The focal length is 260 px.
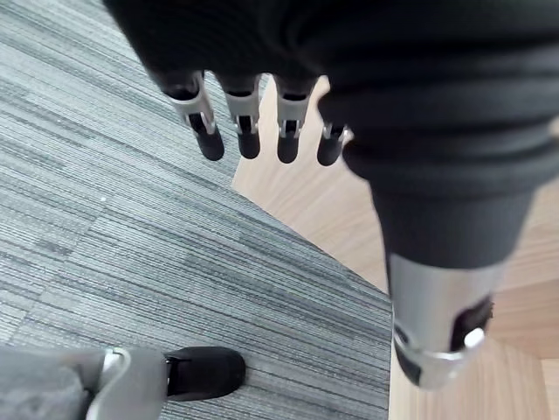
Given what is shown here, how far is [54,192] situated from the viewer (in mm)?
425

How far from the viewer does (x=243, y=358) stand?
1.383 feet

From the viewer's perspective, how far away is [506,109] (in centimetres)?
3.7

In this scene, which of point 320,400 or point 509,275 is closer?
point 509,275

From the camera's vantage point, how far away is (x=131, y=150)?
0.504 metres

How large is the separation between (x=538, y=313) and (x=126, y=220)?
2.147 ft

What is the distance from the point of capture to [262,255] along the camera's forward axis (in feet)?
1.654

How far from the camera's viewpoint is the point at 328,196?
1.206 ft

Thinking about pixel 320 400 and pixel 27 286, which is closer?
pixel 27 286

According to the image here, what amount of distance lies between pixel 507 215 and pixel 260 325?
0.456 meters

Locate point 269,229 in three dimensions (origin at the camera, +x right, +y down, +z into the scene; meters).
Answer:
(-0.034, 0.026, 0.533)

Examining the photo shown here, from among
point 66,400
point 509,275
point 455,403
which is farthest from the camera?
point 455,403

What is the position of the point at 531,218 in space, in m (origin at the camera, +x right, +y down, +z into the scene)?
(0.242, 0.002, 0.259)

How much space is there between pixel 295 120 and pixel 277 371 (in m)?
0.428

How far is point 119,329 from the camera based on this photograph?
14.90 inches

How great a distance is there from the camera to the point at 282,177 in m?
0.381

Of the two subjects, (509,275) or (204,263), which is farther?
(204,263)

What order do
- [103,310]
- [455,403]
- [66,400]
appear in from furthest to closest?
[455,403]
[103,310]
[66,400]

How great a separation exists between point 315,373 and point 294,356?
4.7cm

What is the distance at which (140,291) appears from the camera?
408 mm

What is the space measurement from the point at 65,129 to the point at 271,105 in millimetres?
422

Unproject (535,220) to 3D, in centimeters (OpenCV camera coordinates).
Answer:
(24.7, 0.3, 25.9)

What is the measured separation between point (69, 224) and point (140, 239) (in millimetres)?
103
